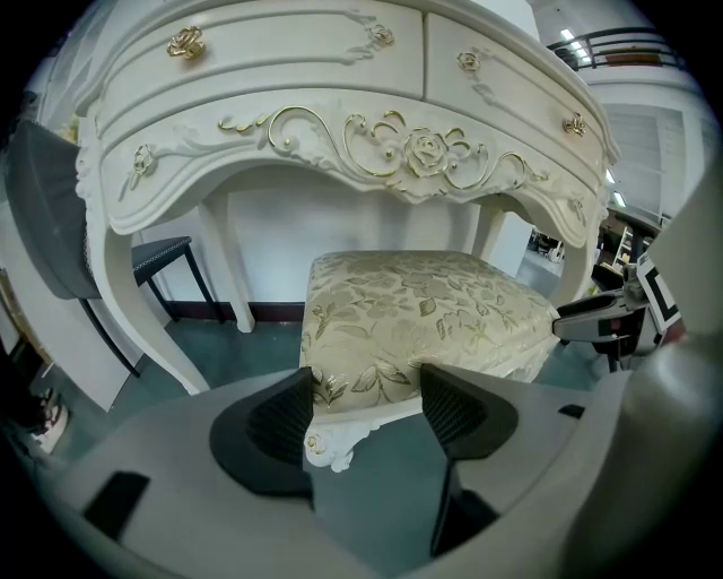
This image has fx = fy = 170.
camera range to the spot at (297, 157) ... 0.107 meters
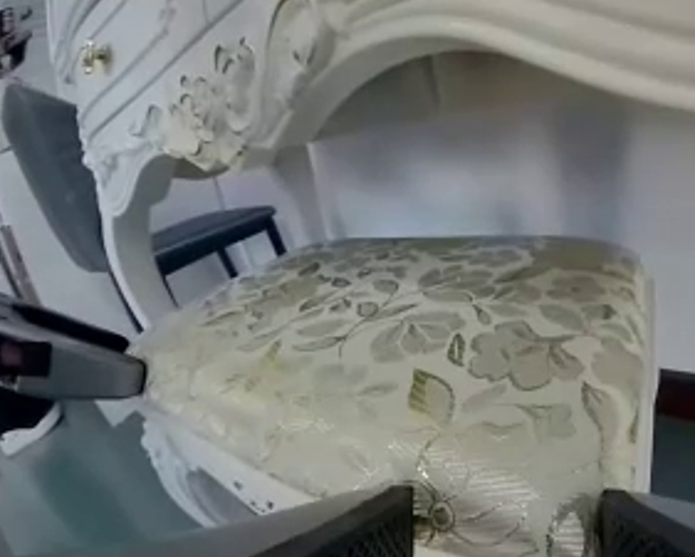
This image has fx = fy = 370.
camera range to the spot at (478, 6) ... 0.094 meters
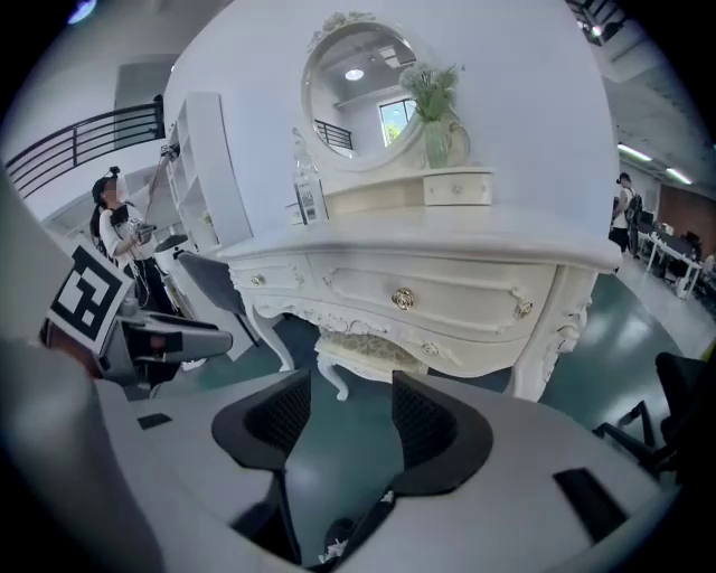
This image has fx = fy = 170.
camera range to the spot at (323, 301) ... 0.381 meters
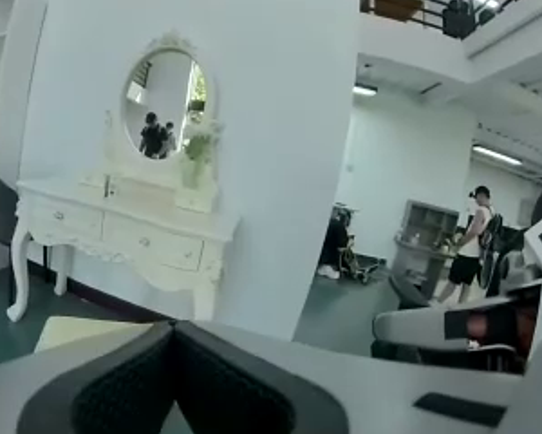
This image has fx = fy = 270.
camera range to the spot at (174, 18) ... 1.134 meters
